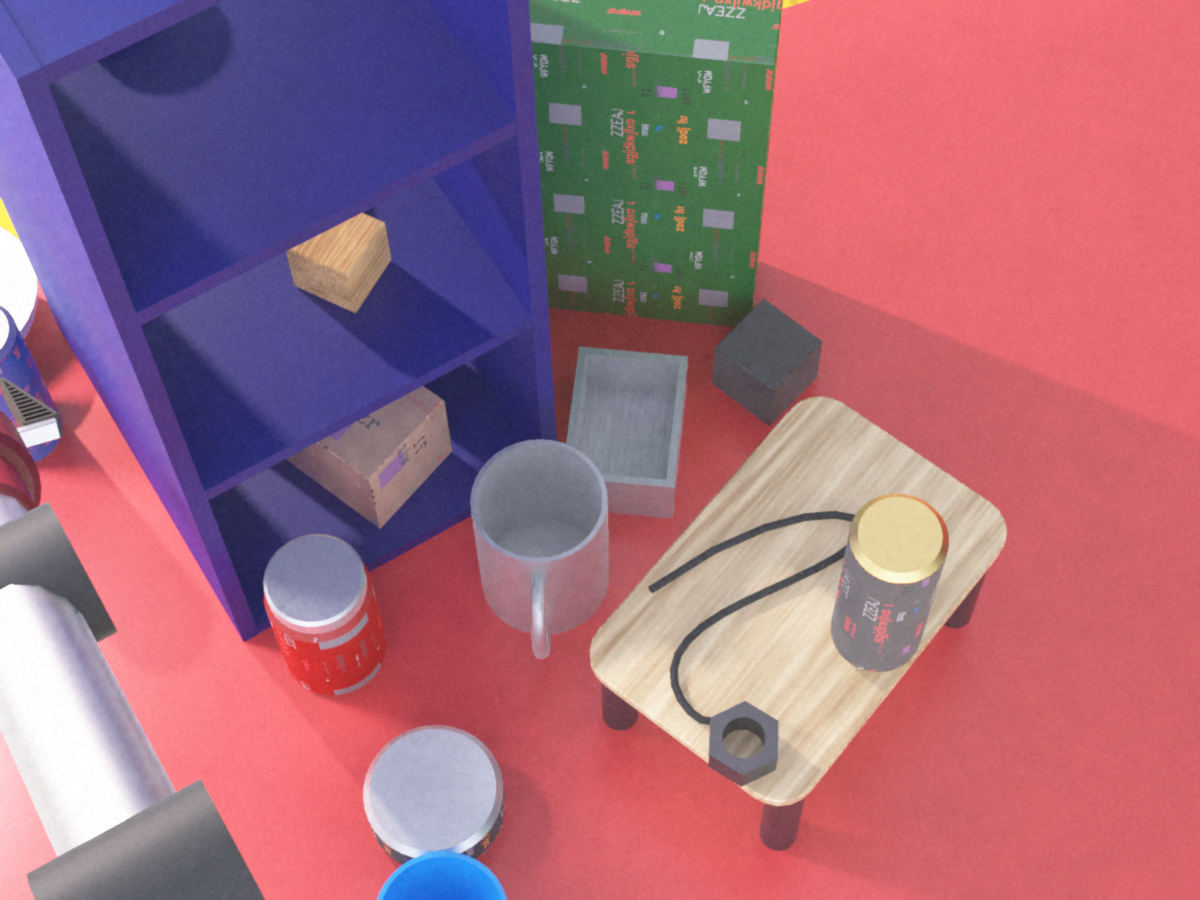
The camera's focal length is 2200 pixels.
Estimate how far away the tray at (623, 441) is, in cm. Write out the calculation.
Real size ≈ 10.7 cm
Opposite edges: (616, 512), (633, 352)
Size in pixels = √((633 − 616)² + (512 − 352)²) = 161 px
Distance from the camera = focal length × real size ÷ size in pixels = 2200 × 10.7 ÷ 161 = 146.2 cm
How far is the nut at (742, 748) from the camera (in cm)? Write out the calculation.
Real size ≈ 4.8 cm
Opposite edges: (742, 786), (744, 701)
Size in pixels = √((744 − 742)² + (786 − 701)²) = 85 px
Distance from the camera = focal length × real size ÷ size in pixels = 2200 × 4.8 ÷ 85 = 124.2 cm
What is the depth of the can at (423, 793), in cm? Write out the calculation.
Real size ≈ 8.4 cm
Opposite edges: (363, 798), (503, 788)
Size in pixels = √((503 − 363)² + (798 − 788)²) = 140 px
Distance from the camera = focal length × real size ÷ size in pixels = 2200 × 8.4 ÷ 140 = 132.0 cm
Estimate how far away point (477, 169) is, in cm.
122.9
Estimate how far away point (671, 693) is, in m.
1.271
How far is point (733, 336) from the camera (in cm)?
145.5
